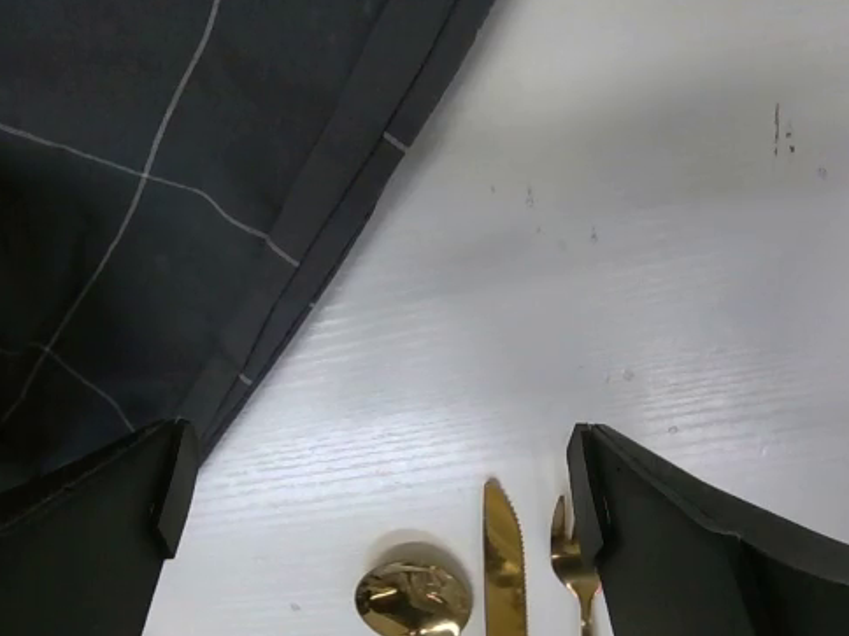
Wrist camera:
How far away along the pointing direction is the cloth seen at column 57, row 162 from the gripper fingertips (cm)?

That'd be 9.3 centimetres.

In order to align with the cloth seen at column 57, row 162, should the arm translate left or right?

Left, no doubt.

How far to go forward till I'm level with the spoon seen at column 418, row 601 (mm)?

Estimated 10 millimetres.

